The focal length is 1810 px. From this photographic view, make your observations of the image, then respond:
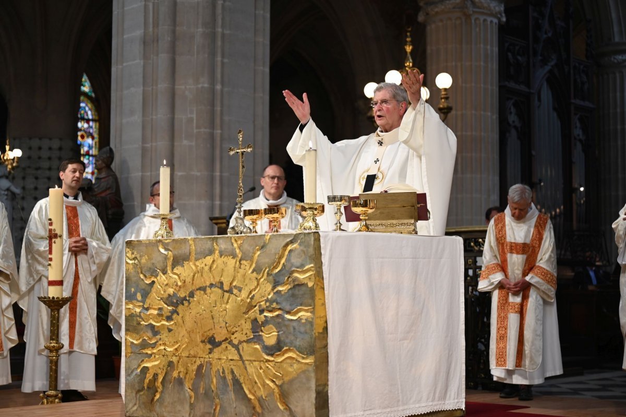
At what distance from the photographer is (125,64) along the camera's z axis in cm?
1956

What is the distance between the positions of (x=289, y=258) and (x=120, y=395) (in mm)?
7159

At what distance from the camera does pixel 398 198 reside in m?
8.85

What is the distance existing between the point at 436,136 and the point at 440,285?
1.40 metres

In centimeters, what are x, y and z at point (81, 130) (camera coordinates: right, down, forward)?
(-602, -203, 4706)

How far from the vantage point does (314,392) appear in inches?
298

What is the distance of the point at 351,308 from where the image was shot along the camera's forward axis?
7.98m

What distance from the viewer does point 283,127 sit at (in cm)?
4853

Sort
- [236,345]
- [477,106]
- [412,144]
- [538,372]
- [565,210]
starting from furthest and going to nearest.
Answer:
1. [565,210]
2. [477,106]
3. [538,372]
4. [412,144]
5. [236,345]

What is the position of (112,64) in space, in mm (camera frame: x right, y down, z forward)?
(-2221, -1598, 20109)

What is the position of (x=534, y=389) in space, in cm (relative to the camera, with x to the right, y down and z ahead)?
(207, 169, 1694)

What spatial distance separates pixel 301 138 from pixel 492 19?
54.9 feet

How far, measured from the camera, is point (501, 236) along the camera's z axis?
14984mm

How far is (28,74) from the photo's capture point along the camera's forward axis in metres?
36.7

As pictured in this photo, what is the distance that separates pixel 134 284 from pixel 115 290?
6.64 meters

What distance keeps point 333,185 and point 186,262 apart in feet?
7.99

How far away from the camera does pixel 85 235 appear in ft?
49.8

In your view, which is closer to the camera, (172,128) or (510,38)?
(172,128)

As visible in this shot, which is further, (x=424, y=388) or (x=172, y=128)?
(x=172, y=128)

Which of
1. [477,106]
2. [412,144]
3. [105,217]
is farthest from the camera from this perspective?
[477,106]

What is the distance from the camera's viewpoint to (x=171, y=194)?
1559cm

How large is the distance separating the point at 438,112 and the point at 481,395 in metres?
10.7

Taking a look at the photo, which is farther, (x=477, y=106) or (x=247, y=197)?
(x=477, y=106)
